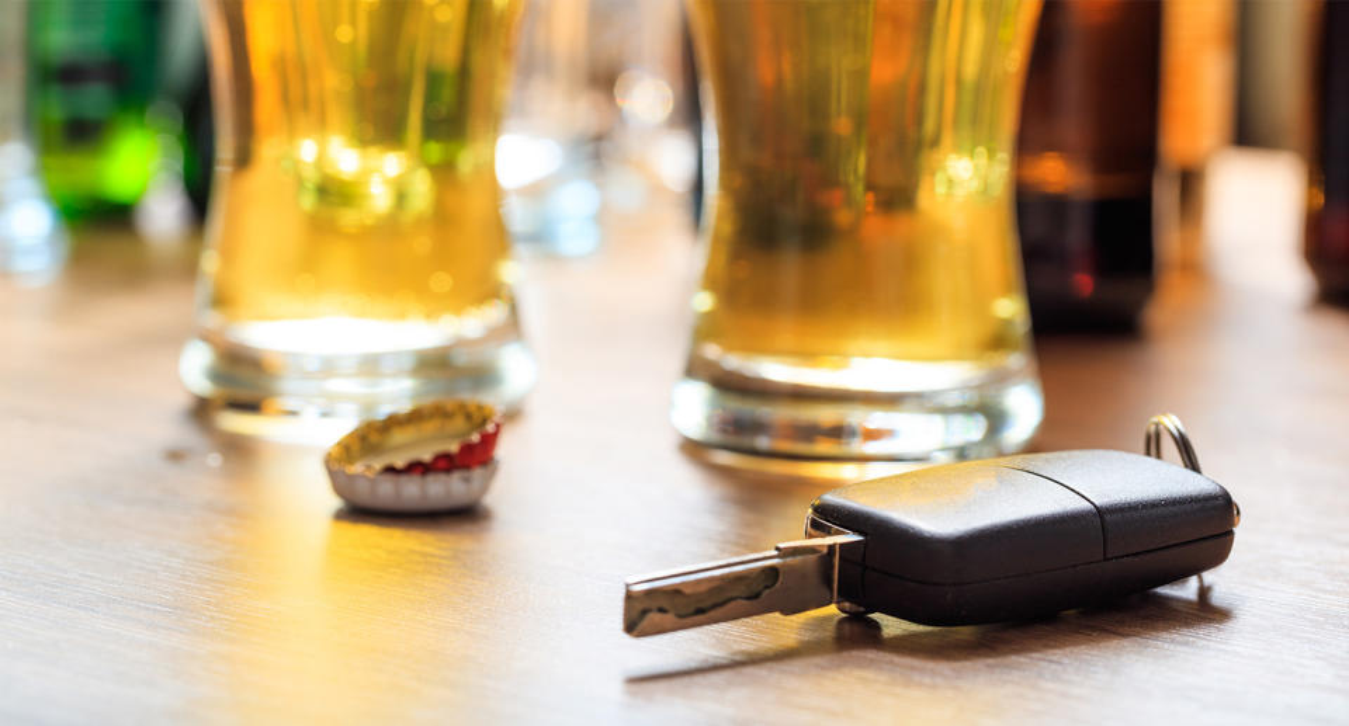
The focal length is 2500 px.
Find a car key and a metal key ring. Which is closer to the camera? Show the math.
Car key: at (966, 544), depth ≈ 38.9 cm
Metal key ring: at (1178, 441), depth ≈ 44.7 cm
Depths: 38.9 < 44.7
Closer to the camera: car key
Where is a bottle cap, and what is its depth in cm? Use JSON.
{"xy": [418, 458], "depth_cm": 47.8}
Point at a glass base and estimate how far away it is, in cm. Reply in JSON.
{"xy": [864, 416], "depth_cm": 51.2}
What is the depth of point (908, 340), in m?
0.52
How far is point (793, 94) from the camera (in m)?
0.50
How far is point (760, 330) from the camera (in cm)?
51.8
